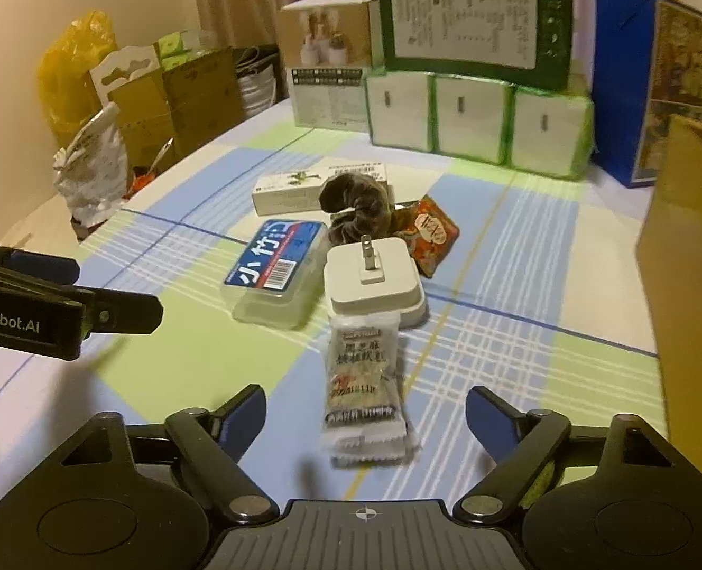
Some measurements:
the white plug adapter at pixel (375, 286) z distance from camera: 246 mm.
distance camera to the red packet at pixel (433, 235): 292 mm.
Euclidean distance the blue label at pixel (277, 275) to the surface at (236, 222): 142 mm.
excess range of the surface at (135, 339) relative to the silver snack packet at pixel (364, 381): 71 mm.
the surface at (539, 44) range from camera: 300 mm.
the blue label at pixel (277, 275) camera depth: 259 mm.
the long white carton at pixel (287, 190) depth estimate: 356 mm.
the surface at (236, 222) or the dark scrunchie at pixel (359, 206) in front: The dark scrunchie at pixel (359, 206).
